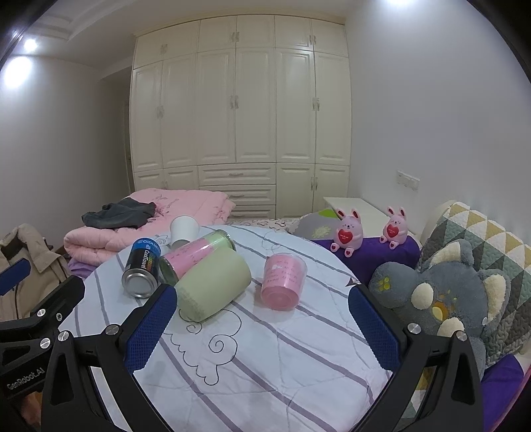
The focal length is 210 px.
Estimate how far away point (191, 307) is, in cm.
23.6
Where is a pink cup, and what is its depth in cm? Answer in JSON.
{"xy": [284, 281], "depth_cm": 26.8}
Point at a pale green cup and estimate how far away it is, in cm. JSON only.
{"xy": [212, 282], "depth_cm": 25.9}
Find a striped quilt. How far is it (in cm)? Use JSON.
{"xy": [282, 349], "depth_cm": 21.7}
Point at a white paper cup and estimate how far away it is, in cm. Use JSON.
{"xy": [183, 231], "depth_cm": 40.7}
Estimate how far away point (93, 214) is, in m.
0.944
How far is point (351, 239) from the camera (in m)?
0.672
